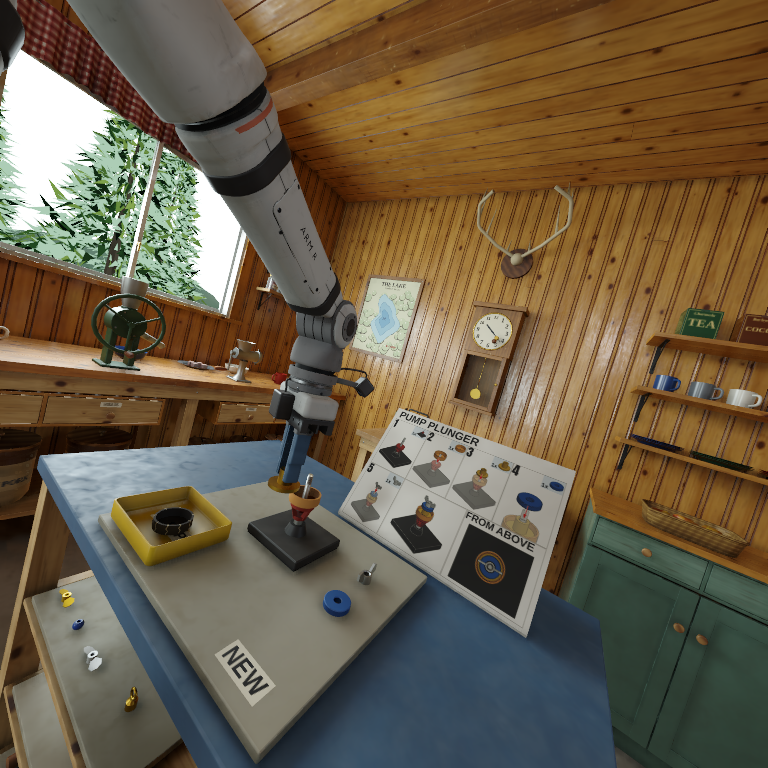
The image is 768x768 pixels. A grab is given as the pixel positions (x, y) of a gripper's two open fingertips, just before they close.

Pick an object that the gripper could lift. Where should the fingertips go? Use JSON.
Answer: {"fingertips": [[315, 598], [357, 612]]}

